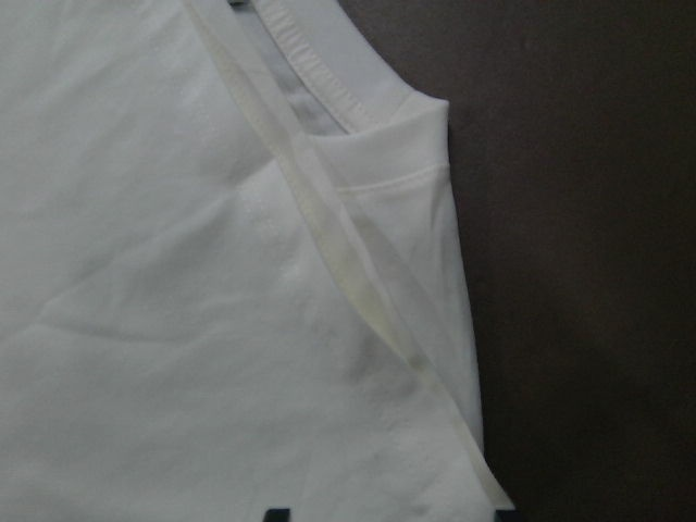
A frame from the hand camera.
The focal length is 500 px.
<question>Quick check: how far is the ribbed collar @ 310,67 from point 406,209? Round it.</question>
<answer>3 inches.</answer>
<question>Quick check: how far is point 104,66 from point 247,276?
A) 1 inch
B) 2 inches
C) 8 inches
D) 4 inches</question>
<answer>D) 4 inches</answer>
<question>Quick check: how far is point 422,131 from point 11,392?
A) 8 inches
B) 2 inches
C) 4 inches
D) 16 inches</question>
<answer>A) 8 inches</answer>
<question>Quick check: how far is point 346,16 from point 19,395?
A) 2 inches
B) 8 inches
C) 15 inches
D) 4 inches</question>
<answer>B) 8 inches</answer>
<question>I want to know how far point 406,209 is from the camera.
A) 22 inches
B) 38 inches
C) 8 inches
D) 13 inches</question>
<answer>C) 8 inches</answer>
